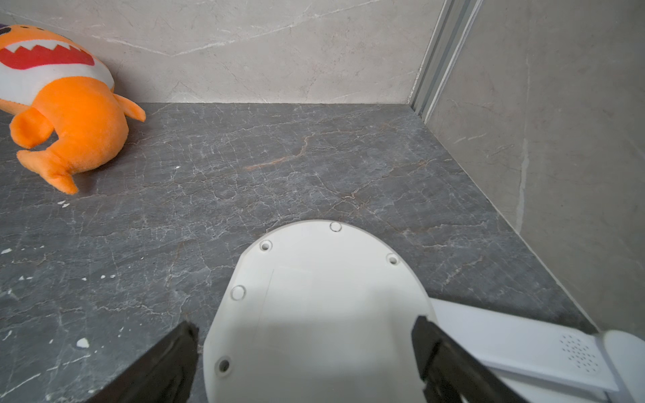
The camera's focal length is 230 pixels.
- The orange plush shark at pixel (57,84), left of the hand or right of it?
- left
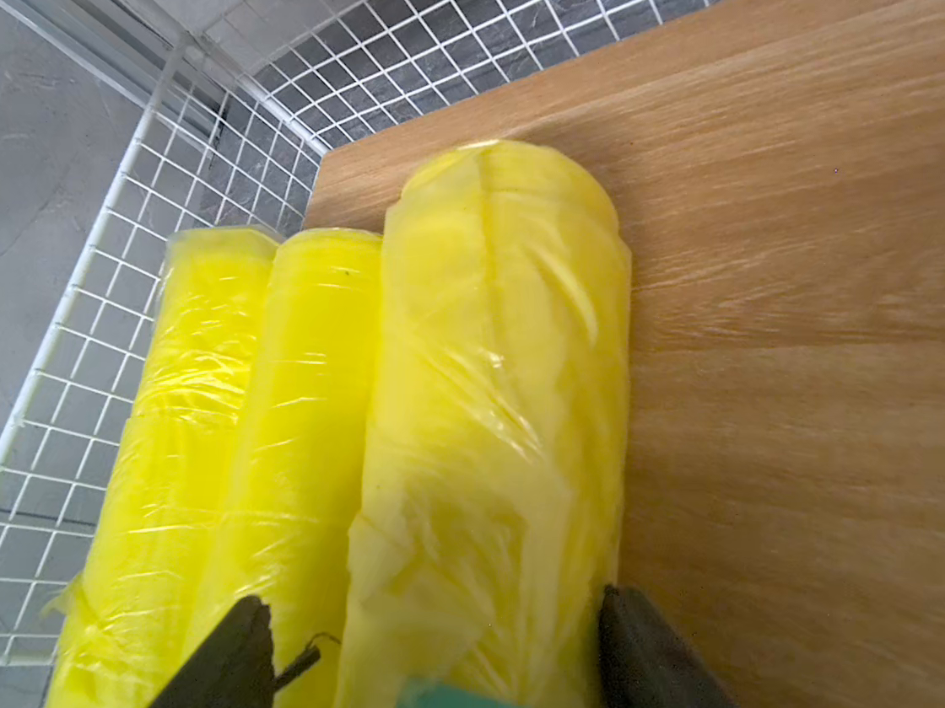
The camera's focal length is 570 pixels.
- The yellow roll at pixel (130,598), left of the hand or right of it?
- left
